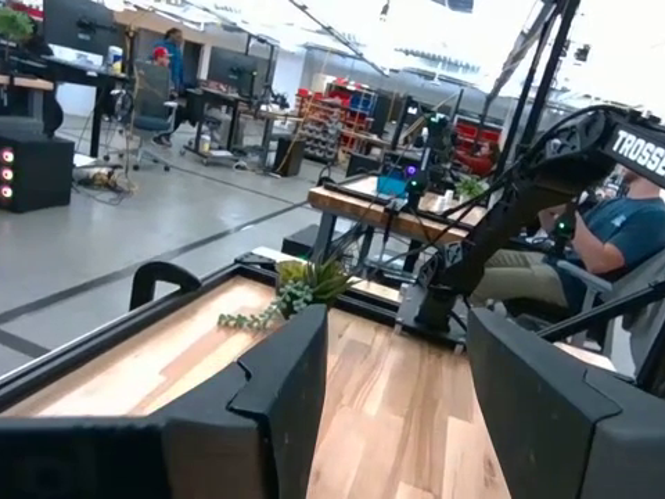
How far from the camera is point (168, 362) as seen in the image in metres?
0.566

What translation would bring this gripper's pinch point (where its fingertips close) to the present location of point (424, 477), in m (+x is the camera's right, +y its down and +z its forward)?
(0.081, 0.223, 0.361)

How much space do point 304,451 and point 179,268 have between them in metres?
0.680

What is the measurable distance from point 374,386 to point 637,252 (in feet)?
5.148

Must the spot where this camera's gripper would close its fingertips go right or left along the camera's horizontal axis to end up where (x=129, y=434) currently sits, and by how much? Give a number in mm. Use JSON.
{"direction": "left", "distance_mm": 34}

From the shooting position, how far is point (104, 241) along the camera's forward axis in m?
3.210

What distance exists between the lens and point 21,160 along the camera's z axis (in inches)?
129.56

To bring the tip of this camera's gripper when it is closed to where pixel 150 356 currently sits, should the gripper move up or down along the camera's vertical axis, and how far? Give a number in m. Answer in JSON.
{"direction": "down", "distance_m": 0.113}

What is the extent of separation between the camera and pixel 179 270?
721 millimetres

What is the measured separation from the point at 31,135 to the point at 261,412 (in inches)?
164.19

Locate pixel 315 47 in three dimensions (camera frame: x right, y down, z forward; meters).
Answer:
(-0.198, -2.379, 5.318)

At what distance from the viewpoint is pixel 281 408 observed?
71mm

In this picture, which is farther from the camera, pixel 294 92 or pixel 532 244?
pixel 294 92

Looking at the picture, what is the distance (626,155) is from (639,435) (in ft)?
1.395

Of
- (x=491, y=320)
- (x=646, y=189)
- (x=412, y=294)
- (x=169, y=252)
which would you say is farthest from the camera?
(x=169, y=252)

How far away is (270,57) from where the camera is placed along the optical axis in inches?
214.03

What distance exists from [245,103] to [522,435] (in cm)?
594.0

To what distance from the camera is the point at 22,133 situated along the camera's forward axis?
347.6 cm

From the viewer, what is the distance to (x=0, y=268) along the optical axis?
8.486 ft

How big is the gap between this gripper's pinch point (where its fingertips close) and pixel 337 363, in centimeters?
55.6

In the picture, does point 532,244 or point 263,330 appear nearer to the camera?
point 263,330

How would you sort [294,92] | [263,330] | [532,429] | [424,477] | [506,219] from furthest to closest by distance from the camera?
[294,92] → [263,330] → [506,219] → [424,477] → [532,429]

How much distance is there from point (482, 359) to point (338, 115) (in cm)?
538.2

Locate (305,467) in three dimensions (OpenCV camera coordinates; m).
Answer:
(-0.005, 0.043, 0.089)

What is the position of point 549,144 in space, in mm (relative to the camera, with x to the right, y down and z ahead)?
(240, -116, 480)

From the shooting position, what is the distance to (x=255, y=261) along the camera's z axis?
0.898 m

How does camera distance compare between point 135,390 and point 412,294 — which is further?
point 412,294
